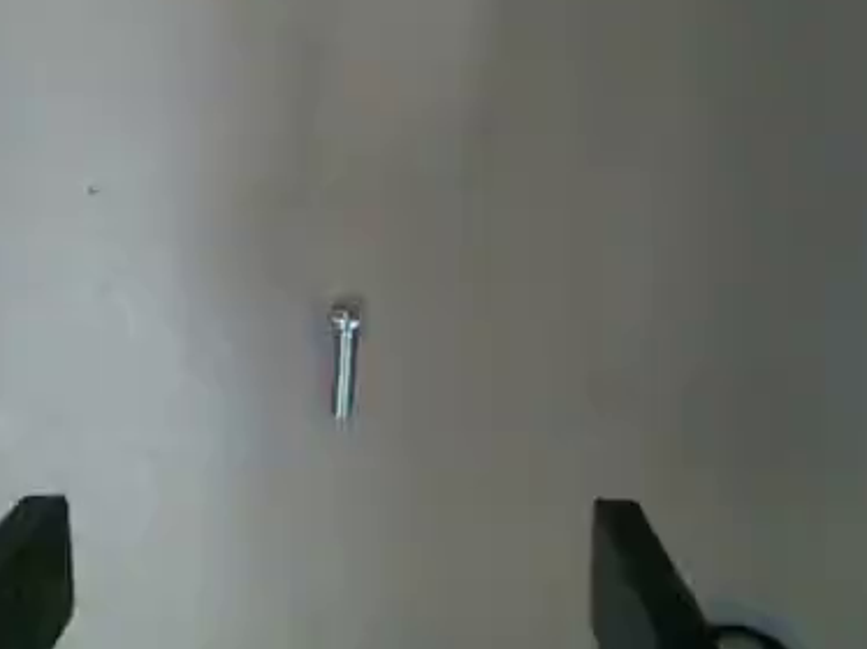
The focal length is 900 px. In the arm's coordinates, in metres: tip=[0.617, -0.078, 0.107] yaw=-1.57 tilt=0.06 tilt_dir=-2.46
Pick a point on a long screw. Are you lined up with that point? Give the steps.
Long screw: pixel (341, 360)
Where the gripper would land: (349, 331)
Offset right in the picture ≈ -0.002 m
Offset up in the picture ≈ -0.009 m
Picture right, in the arm's axes = (cos(yaw), sin(yaw)) = (cos(-1.57), sin(-1.57)) = (0.001, -1.000)
Picture up, in the arm's axes = (-sin(yaw), cos(yaw)) = (1.000, 0.001)
Move = offset right * picture right + offset up * picture up = -0.002 * (0.001, -1.000) + (-0.009) * (1.000, 0.001) = (-0.009, 0.002) m
New position = tip + move = (0.617, -0.078) + (-0.009, 0.002) = (0.608, -0.076) m
Length of the move = sqrt((-0.009)^2 + 0.002^2) = 0.009 m
Lined up (within 0.02 m)? 0.009 < 0.02, so yes
